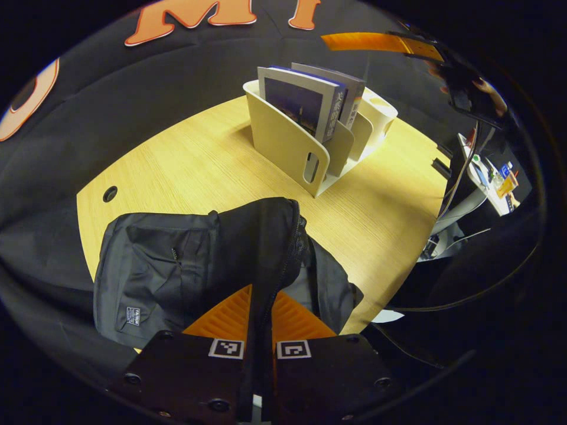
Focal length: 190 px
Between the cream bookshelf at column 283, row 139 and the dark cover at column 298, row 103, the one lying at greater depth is the cream bookshelf.
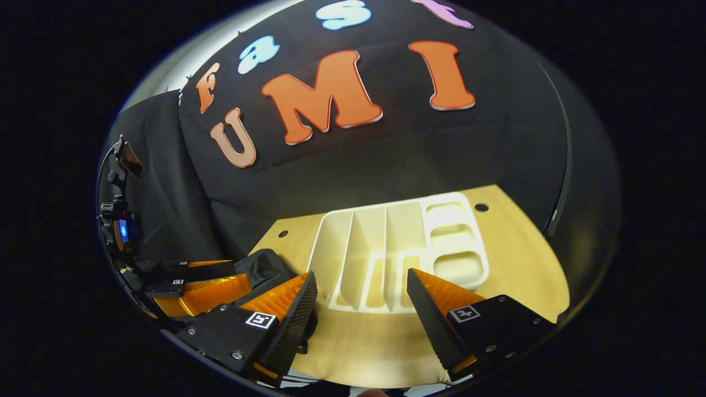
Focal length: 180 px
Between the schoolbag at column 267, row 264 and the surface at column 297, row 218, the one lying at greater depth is the surface at column 297, row 218.
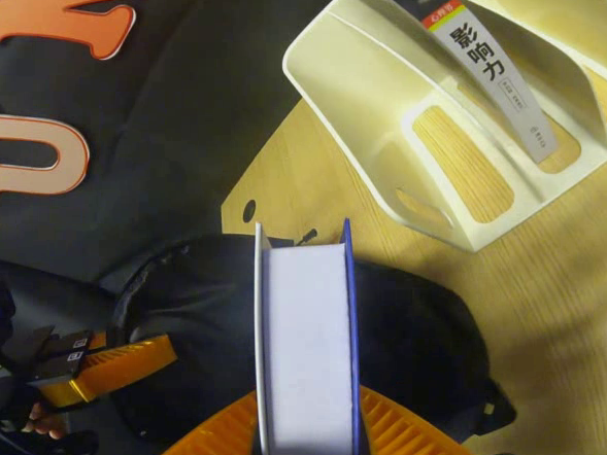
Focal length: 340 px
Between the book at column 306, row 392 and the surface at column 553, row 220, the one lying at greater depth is the surface at column 553, row 220.
